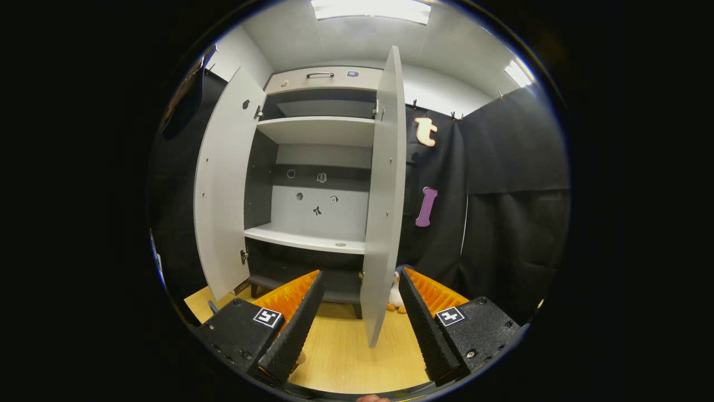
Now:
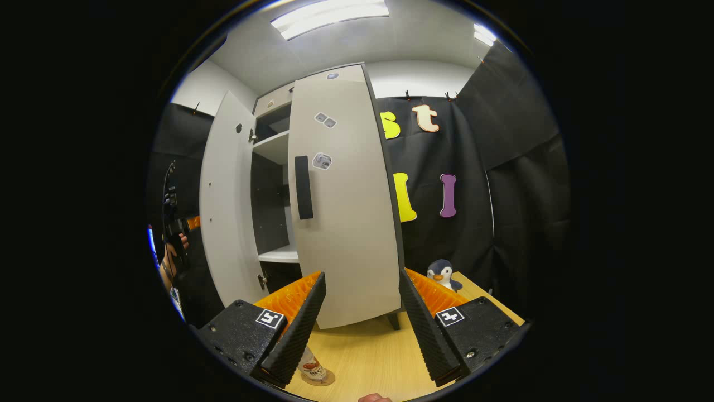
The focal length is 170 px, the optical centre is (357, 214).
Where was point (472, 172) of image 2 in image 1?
[454, 191]
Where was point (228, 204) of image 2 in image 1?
[224, 181]
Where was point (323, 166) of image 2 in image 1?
moved
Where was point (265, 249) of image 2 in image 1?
[250, 225]
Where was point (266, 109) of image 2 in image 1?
[278, 88]
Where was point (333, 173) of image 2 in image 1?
moved
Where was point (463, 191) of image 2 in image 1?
[441, 206]
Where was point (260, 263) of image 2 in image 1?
[244, 239]
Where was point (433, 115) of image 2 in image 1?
[433, 130]
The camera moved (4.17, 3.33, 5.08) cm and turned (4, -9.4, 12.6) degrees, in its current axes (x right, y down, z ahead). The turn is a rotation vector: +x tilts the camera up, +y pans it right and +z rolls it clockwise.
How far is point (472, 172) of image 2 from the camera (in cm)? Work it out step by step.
Match in image 1: (454, 191)
Lens distortion: too large to triangulate
Depth ≈ 89.4 cm
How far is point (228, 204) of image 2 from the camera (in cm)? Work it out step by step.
Match in image 1: (224, 181)
Lens distortion: too large to triangulate
Depth ≈ 41.6 cm
